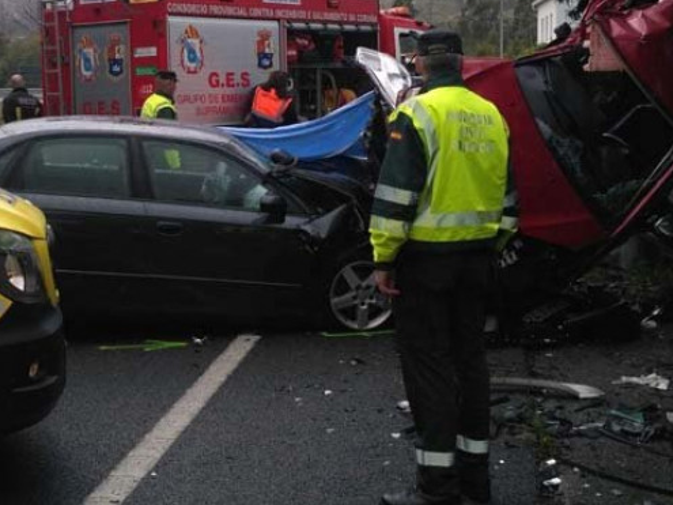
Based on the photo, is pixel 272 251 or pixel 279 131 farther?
pixel 279 131

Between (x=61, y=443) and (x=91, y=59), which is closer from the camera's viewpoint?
(x=61, y=443)

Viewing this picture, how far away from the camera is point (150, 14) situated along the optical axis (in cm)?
1501

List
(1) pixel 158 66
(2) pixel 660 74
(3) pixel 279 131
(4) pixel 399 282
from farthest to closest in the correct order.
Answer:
(1) pixel 158 66 > (3) pixel 279 131 > (2) pixel 660 74 > (4) pixel 399 282

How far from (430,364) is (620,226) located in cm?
322

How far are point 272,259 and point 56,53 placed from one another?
9382 millimetres

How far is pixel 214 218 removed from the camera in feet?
25.9

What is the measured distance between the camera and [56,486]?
16.6ft

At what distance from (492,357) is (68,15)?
34.2 ft

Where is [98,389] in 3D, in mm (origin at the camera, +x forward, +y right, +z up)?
(6682, -1389, -802)

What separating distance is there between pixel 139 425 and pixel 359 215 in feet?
9.15

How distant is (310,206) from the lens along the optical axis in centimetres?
825

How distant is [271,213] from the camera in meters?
7.99

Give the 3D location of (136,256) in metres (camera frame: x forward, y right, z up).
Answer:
(7.73, -1.35, -0.03)

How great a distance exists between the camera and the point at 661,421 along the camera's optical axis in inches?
237

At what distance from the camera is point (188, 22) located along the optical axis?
603 inches

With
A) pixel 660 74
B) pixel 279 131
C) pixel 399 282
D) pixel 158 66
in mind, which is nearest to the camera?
pixel 399 282

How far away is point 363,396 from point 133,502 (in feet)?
6.66

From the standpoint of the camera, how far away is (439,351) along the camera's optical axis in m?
4.84

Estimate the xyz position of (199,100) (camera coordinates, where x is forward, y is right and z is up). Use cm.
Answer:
(1562, -186, 206)

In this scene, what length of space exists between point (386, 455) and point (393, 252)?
1286 mm

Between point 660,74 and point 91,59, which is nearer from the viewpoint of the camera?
point 660,74

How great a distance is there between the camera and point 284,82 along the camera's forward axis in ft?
51.2
